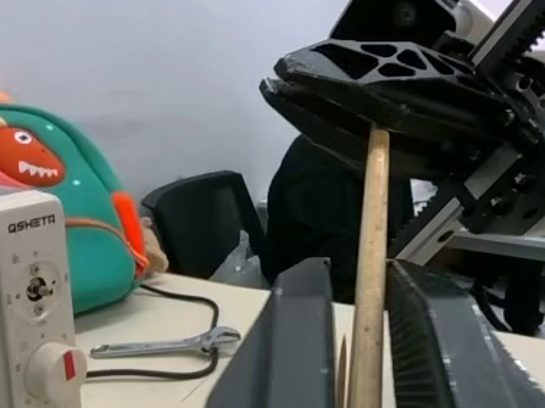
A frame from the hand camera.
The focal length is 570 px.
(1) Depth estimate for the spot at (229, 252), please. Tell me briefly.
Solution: 103.0 cm, roughly.
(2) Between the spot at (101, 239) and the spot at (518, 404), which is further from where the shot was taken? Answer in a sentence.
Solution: It would be the spot at (101, 239).
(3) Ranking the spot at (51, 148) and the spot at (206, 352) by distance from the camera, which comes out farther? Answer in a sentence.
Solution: The spot at (51, 148) is more distant.
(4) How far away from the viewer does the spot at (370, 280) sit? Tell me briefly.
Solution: 9.5 cm, roughly.
